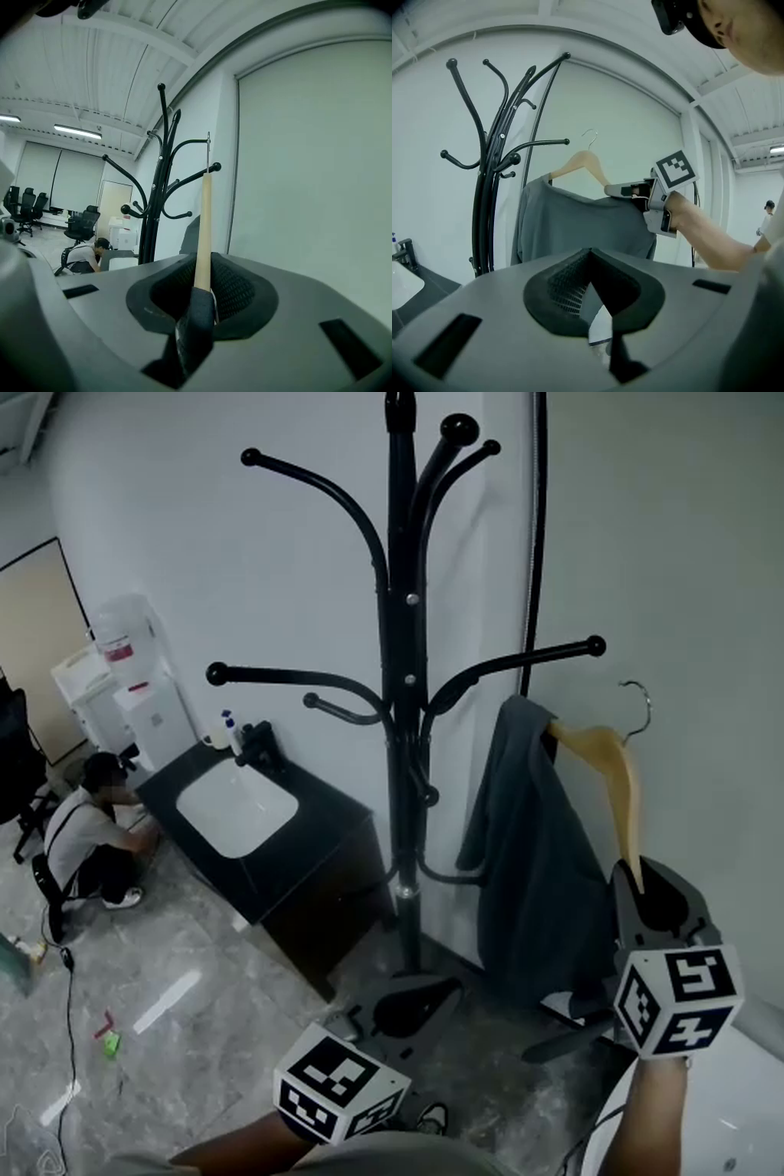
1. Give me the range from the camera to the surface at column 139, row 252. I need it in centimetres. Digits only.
34.4
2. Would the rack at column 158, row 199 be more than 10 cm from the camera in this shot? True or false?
True.
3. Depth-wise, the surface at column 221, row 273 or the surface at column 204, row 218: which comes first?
surface at column 221, row 273
